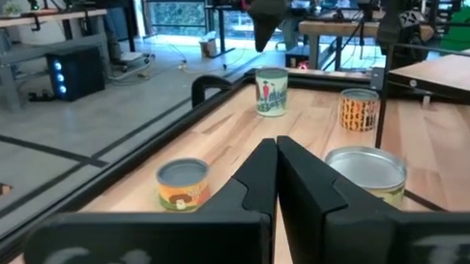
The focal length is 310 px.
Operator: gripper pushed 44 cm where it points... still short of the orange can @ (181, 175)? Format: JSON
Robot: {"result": false}
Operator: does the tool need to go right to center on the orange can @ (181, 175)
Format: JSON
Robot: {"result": false}
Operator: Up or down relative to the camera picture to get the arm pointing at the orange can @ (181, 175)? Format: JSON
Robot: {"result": "down"}
